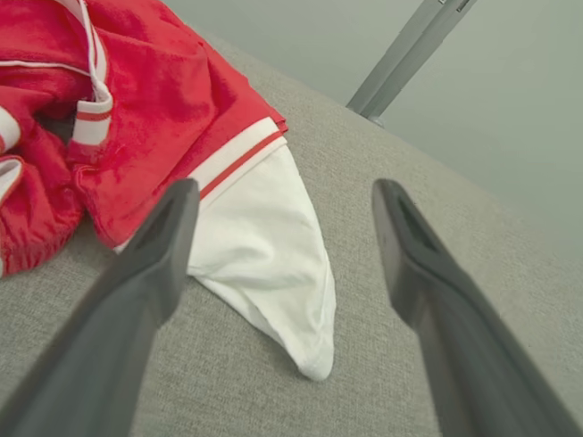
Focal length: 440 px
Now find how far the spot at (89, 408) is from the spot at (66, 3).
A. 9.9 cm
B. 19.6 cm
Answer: B
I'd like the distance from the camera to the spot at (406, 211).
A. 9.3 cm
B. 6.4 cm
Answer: A
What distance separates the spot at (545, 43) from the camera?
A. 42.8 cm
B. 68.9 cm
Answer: B
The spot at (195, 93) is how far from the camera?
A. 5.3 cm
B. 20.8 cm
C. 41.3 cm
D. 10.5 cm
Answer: B
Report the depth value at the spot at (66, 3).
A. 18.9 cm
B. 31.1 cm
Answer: A
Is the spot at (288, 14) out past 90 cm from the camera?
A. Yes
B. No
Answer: B
